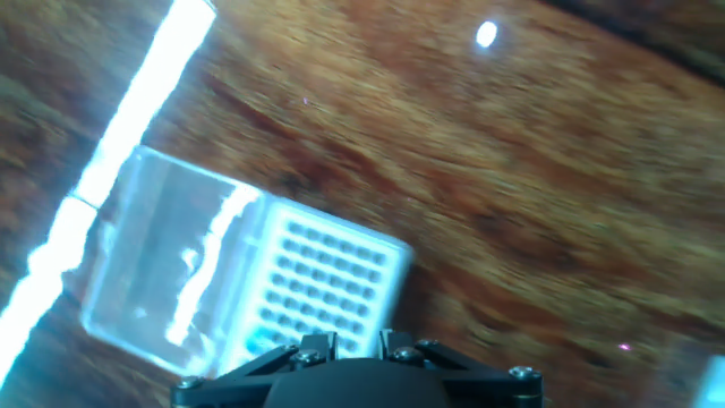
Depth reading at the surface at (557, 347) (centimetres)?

35.1 centimetres

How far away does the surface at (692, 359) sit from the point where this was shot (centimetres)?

34.9 centimetres

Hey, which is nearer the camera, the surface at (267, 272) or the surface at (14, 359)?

the surface at (267, 272)

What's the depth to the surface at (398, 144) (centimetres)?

35.7 centimetres

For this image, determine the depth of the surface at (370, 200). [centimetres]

35.7 centimetres

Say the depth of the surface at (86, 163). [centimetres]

36.2 centimetres

